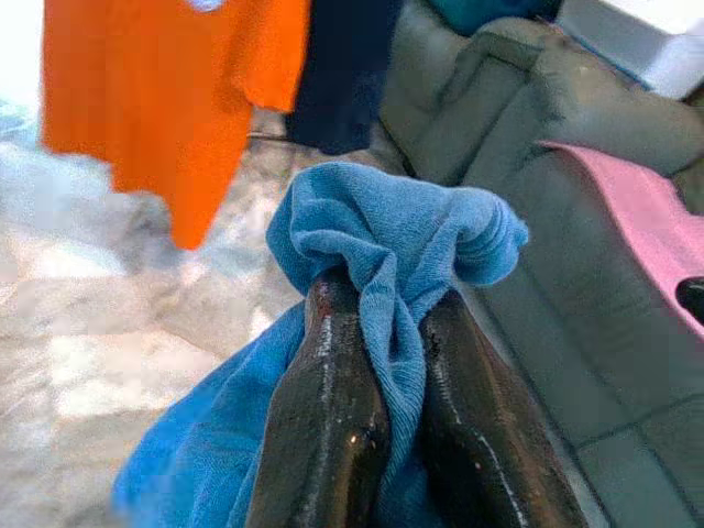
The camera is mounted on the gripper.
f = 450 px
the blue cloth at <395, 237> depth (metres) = 0.083
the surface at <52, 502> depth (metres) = 0.553
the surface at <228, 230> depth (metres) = 0.963
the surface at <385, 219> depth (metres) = 0.085
